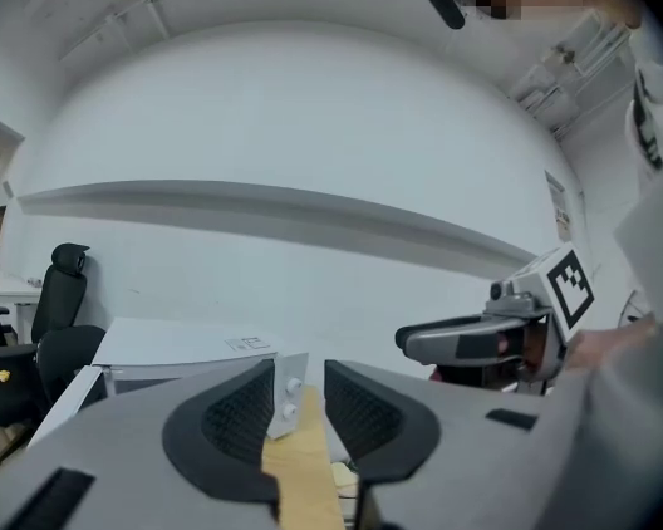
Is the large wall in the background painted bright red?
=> No, the large wall in the background is white.
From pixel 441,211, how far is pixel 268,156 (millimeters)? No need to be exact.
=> 703
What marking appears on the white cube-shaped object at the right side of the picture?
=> It bears a black-and-white square marker with a blocky, pixel-like pattern.
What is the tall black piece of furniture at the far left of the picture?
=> An office chair
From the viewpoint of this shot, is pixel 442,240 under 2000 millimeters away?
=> yes
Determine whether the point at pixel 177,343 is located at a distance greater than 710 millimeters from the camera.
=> no
